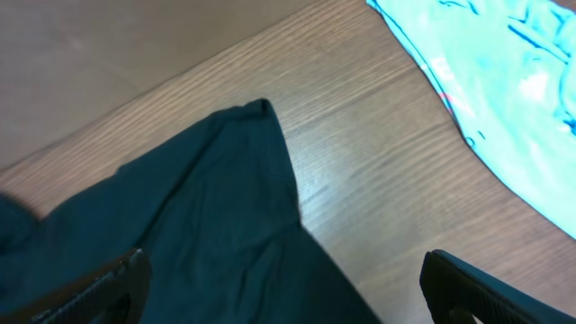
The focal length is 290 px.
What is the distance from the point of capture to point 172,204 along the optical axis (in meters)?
0.403

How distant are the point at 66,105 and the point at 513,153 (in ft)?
1.898

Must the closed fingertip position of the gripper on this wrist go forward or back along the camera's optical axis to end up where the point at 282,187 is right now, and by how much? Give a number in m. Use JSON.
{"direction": "forward", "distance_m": 0.297}

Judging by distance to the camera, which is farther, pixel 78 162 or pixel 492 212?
pixel 78 162

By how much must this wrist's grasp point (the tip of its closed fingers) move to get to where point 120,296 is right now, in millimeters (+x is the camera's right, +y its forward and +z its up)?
(-46, -14, -3)

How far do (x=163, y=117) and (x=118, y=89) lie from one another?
0.228 ft

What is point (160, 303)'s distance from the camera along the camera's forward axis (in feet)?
1.231

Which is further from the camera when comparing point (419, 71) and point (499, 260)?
point (419, 71)

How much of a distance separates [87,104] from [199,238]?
24.6 centimetres

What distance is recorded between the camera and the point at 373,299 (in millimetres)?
350

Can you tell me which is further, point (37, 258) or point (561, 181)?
point (37, 258)

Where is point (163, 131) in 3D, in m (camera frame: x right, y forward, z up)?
(-0.181, 0.431, 0.043)

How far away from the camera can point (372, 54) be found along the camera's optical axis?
420mm

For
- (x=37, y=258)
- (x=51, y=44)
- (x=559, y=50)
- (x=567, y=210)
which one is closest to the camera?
(x=51, y=44)

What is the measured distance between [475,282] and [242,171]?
349mm

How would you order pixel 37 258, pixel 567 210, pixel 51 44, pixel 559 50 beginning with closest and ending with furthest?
pixel 51 44 < pixel 567 210 < pixel 559 50 < pixel 37 258

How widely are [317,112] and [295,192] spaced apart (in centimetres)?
11.5

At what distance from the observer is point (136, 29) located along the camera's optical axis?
0.339 meters

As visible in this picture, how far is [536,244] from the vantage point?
0.342m

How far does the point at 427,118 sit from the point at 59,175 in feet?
1.767

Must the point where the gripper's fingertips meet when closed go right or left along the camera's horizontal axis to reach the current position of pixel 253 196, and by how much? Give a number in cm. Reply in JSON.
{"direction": "left", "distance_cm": 4.3}

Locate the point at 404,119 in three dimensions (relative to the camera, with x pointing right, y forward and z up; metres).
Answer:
(0.161, 0.394, 0.056)

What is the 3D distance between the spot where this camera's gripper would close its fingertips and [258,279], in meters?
0.299

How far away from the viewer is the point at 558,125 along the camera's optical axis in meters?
0.352

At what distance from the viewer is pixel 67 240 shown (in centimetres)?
41.0

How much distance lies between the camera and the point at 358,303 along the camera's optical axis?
350 mm

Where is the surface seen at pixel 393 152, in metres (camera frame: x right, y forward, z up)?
(0.143, 0.386, 0.011)
